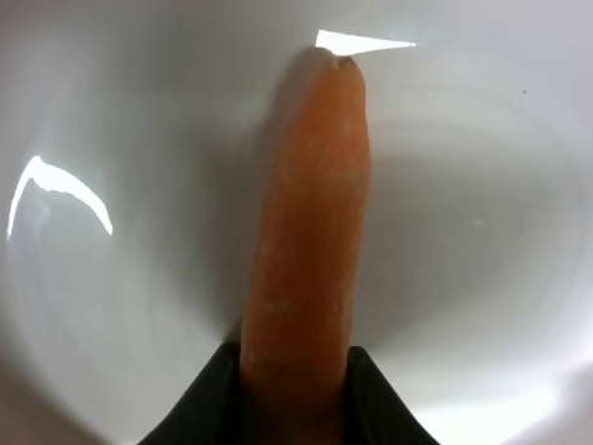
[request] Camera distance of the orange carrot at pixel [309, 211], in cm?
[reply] 7.5 centimetres.
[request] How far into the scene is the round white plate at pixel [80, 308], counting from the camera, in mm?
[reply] 85 millimetres.
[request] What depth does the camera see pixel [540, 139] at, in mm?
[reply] 81 millimetres.
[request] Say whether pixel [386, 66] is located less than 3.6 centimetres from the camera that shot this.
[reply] No.
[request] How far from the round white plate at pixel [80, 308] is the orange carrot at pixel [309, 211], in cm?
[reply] 5.4 centimetres.
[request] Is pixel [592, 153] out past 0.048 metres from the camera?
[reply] Yes.
